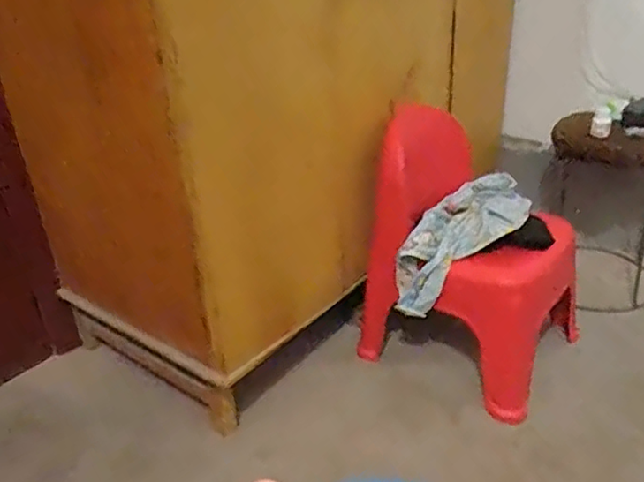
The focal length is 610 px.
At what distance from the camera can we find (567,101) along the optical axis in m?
1.764

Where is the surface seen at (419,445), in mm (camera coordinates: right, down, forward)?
(184, 386, 1155)

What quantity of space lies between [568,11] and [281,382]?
1222mm

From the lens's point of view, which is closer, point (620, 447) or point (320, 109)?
point (620, 447)

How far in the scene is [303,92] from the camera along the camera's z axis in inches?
47.40

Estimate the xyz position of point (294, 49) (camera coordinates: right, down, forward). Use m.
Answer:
(-0.050, -0.350, 1.120)

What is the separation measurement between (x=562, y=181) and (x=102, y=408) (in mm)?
1178

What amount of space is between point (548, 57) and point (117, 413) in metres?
1.447

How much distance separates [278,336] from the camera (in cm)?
127.5

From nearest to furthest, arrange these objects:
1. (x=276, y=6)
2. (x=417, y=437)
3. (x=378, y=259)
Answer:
(x=276, y=6) → (x=417, y=437) → (x=378, y=259)

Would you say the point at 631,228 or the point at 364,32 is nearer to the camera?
the point at 364,32

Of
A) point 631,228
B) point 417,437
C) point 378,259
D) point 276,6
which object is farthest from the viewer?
point 631,228

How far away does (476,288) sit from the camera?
1231mm

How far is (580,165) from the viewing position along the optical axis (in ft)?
4.896

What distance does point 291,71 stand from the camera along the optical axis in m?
1.143

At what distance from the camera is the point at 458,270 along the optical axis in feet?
4.020

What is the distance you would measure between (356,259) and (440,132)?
318 mm

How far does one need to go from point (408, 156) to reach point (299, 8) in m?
0.347

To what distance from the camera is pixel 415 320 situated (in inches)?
49.59

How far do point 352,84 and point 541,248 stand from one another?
0.518 meters

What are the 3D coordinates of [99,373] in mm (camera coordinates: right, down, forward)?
(-462, 276, 1270)

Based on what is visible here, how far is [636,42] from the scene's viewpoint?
1613mm

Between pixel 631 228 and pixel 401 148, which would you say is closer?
pixel 401 148
